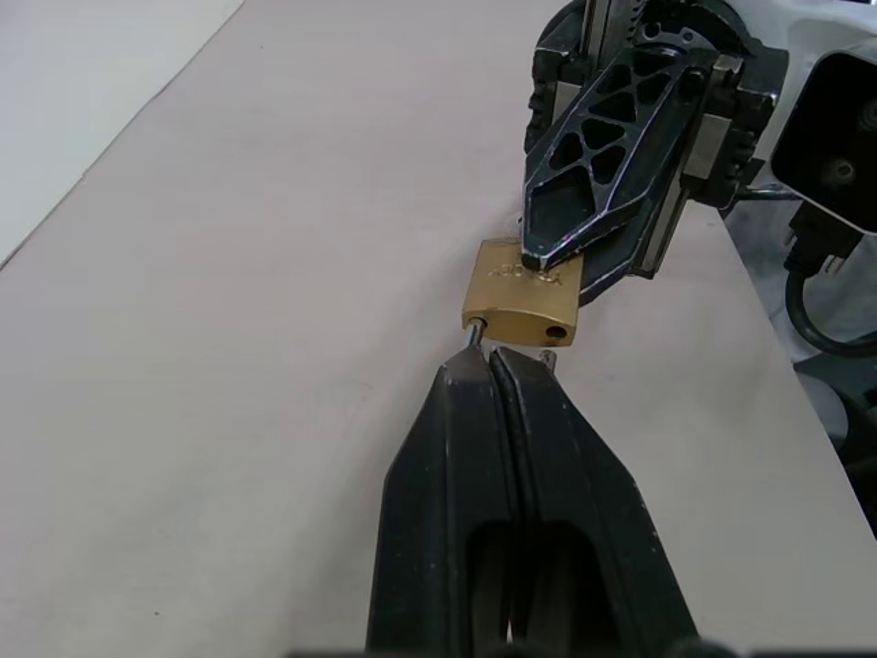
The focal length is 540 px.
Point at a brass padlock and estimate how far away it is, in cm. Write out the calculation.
Pixel: (521, 291)
Edges: (470, 280), (578, 307)
Apparent size = √((578 − 470)² + (307 − 280)²) = 111 px
True size ≈ 2.3 cm
Depth = focal length × true size ÷ apparent size = 540 × 2.3 ÷ 111 = 11.2 cm
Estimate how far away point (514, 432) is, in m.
0.069
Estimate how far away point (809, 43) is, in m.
0.143
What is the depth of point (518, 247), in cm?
11.5
